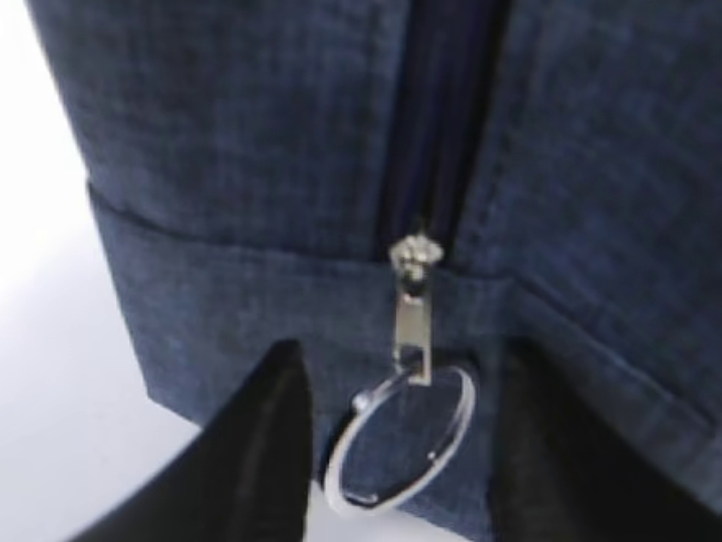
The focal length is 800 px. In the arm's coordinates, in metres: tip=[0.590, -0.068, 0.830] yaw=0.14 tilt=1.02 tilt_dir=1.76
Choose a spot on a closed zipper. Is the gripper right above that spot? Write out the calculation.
Closed zipper: pixel (442, 45)
Where the gripper would land: (397, 394)
Error right in the picture ≈ 0.008 m
Error up in the picture ≈ 0.015 m
Picture right, in the arm's axes = (cos(yaw), sin(yaw)) = (cos(0.14), sin(0.14)) = (0.990, 0.140)
Picture up, in the arm's axes = (-sin(yaw), cos(yaw)) = (-0.140, 0.990)
Move = error right × picture right + error up × picture up = 0.008 × (0.990, 0.140) + 0.015 × (-0.140, 0.990) = (0.006, 0.016) m
Goal = tip + move = (0.590, -0.068) + (0.006, 0.016) = (0.596, -0.052) m
Length of the move = √(0.006² + 0.016²) = 0.017 m
Lined up (within 0.02 m)? 0.017 < 0.02, so yes
